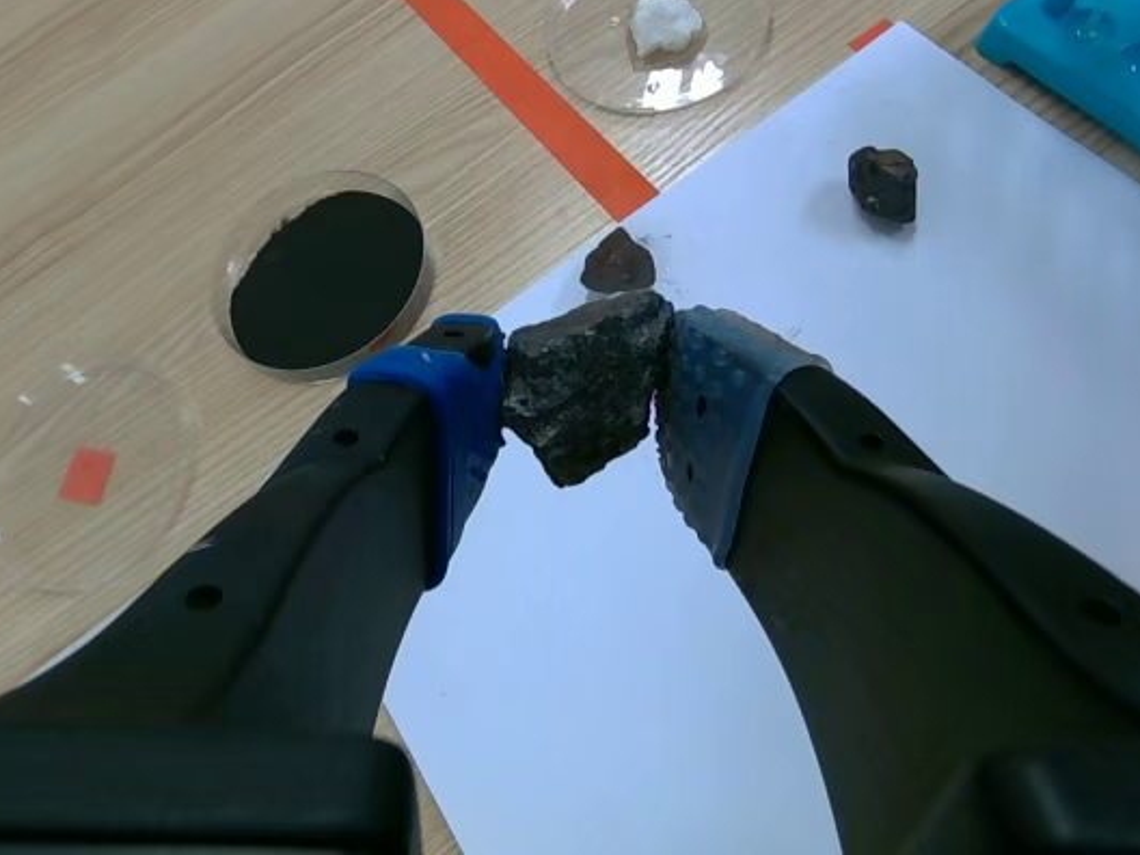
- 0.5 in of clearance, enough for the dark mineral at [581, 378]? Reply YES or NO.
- NO
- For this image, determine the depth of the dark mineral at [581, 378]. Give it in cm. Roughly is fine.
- 13 cm
